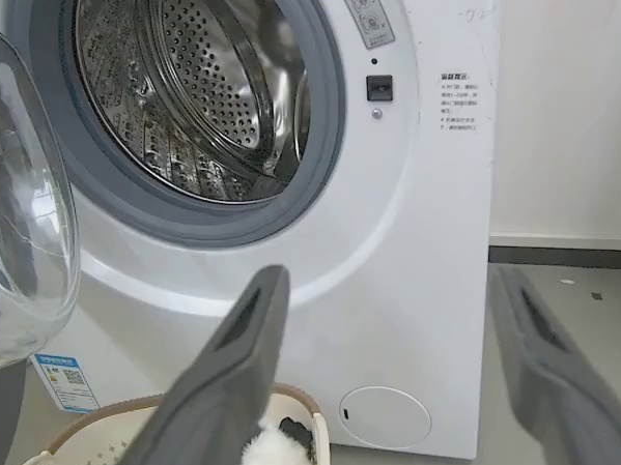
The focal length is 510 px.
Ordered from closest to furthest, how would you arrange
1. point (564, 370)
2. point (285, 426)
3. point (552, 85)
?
point (564, 370) → point (285, 426) → point (552, 85)

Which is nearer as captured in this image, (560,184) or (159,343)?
(159,343)

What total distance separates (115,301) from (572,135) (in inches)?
30.43

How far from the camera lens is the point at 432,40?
0.388 metres

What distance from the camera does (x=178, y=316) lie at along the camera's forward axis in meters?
0.618

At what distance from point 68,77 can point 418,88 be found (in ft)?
1.275

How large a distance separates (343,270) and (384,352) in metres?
0.108

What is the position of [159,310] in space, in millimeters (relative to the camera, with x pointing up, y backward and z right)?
(-91, -623, -175)

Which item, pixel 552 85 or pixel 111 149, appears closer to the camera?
pixel 111 149

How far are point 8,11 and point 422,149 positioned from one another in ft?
1.344

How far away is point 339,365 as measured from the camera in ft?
1.910

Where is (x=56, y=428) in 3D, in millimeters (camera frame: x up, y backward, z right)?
(-296, -807, -380)

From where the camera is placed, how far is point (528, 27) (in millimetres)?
810

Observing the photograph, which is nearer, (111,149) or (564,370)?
(564,370)

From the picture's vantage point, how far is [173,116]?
0.808 metres

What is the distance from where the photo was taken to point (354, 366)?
57.6 centimetres

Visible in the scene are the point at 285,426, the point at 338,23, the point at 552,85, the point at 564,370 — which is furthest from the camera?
the point at 552,85

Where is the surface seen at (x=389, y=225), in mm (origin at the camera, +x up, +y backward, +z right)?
(7, -478, 75)

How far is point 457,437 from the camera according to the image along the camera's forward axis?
591 mm

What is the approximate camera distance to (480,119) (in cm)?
40.3

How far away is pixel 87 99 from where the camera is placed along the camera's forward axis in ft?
2.023

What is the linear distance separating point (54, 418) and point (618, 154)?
1.032m

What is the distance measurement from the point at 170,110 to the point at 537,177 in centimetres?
64.5
